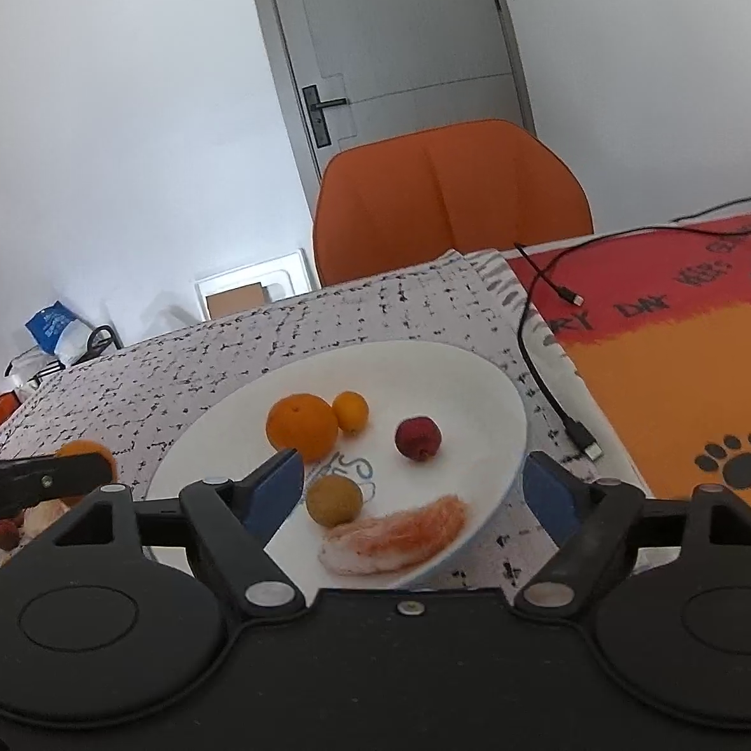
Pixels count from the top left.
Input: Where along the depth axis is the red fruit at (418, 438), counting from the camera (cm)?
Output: 24.3 centimeters, roughly.
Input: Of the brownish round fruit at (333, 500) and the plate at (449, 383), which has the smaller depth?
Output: The nearer one is the brownish round fruit.
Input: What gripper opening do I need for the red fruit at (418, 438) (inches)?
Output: Close to 1.0 inches.
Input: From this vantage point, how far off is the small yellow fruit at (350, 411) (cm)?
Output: Somewhere near 27.8 centimeters.
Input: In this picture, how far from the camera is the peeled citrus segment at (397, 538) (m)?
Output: The depth is 0.178 meters.
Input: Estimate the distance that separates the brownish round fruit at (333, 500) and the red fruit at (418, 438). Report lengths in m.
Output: Around 0.056 meters.
